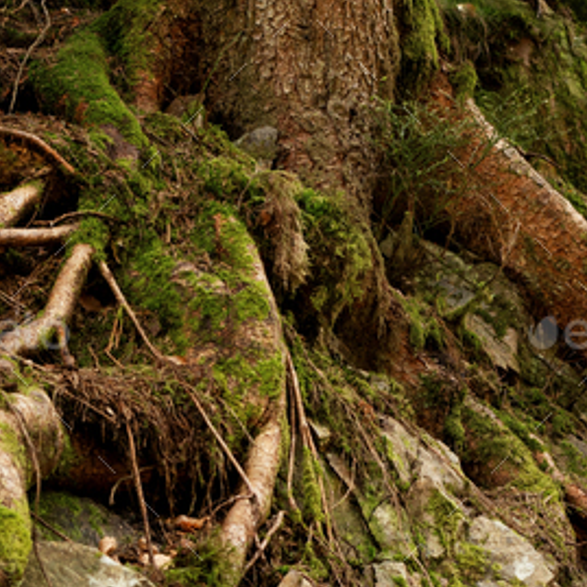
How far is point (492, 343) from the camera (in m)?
6.023
